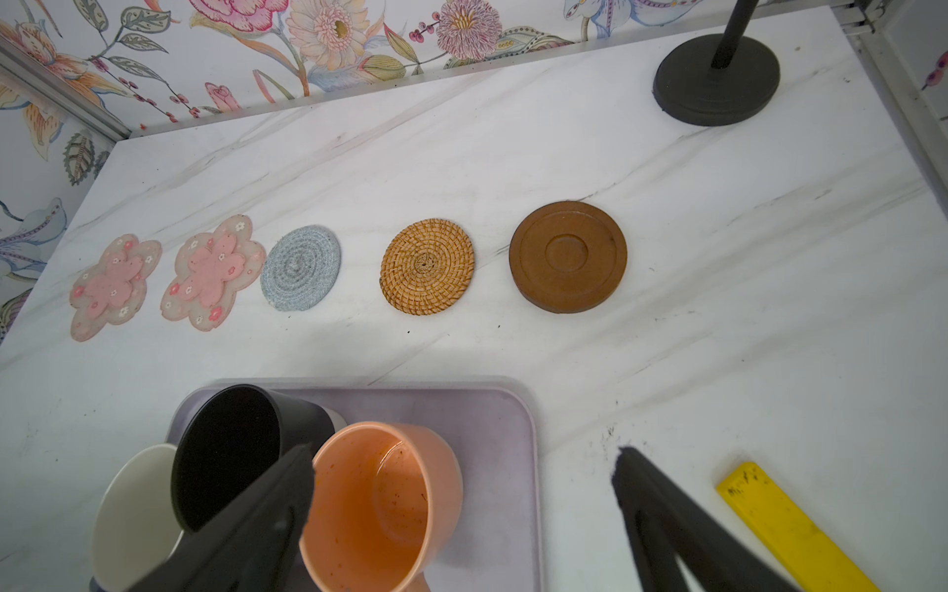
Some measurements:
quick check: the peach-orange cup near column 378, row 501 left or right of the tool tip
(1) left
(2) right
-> 1
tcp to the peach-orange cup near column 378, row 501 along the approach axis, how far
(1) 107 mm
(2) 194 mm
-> 1
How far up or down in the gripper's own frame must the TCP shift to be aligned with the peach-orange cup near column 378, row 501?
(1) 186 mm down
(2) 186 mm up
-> 1
